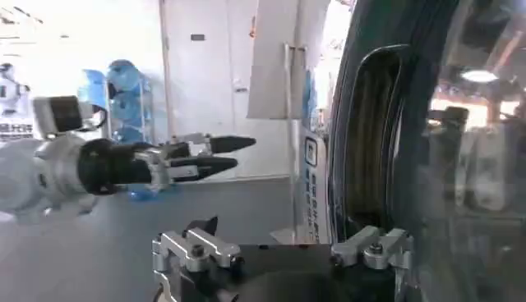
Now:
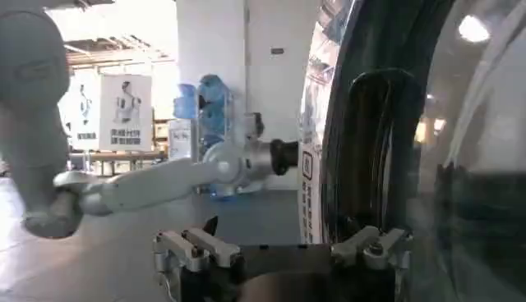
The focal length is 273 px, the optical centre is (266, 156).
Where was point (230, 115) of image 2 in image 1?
[148, 105]
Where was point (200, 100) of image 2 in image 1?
[110, 89]
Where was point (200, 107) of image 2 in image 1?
[111, 97]
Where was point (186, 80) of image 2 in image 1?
[90, 65]
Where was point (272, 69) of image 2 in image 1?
[193, 56]
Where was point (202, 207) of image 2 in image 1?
[120, 207]
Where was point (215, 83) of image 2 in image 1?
[128, 69]
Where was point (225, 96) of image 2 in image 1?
[141, 84]
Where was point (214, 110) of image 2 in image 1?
[128, 100]
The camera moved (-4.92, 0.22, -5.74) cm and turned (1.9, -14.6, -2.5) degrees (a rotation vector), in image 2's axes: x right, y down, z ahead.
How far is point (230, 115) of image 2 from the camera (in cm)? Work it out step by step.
Match in image 1: (148, 105)
Lens distortion: small
Corrected for the turn = (148, 105) rotated by (-1.9, 14.6, 2.5) degrees = (226, 114)
Shift in x = 226 - 230 = -4 px, too small to triangulate
Depth: about 341.4 cm
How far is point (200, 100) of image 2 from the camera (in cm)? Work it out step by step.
Match in image 1: (110, 89)
Lens distortion: small
Corrected for the turn = (110, 89) rotated by (-1.9, 14.6, 2.5) degrees = (195, 100)
Shift in x = 195 - 200 = -5 px, too small to triangulate
Depth: about 324.8 cm
